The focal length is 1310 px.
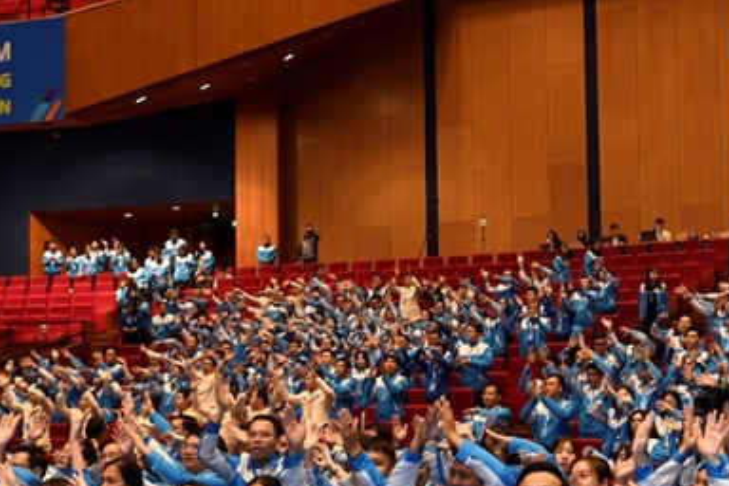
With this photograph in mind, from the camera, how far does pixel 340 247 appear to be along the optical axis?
18.4 metres

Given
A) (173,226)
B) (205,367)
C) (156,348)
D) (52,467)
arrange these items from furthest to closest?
(173,226)
(156,348)
(205,367)
(52,467)

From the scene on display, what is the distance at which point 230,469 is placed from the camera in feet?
20.3

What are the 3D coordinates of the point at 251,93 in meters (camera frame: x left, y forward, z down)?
(1.57, 18.80, -2.09)

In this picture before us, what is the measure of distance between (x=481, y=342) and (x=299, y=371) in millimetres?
1606

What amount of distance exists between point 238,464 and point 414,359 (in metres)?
5.46

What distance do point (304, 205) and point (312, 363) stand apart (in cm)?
756

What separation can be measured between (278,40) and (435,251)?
347 centimetres

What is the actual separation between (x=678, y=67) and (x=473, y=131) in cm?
290

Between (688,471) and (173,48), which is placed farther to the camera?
(173,48)

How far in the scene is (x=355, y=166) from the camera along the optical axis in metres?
18.5

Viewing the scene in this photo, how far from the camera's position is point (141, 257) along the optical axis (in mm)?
20609

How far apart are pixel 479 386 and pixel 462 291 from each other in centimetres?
156

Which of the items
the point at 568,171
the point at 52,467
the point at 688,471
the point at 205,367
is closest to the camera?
the point at 688,471

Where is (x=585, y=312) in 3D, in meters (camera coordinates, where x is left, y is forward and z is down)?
(-2.02, 11.84, 0.63)

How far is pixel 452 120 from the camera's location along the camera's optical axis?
17.9m

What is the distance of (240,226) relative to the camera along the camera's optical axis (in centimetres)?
1859

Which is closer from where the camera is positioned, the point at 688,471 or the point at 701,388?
the point at 688,471

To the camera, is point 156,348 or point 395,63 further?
point 395,63

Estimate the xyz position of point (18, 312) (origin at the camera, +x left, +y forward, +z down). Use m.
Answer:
(4.31, 16.77, 0.88)

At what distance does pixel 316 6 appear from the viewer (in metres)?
16.9

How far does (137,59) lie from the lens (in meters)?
16.9

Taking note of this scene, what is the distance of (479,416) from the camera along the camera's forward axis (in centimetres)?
857
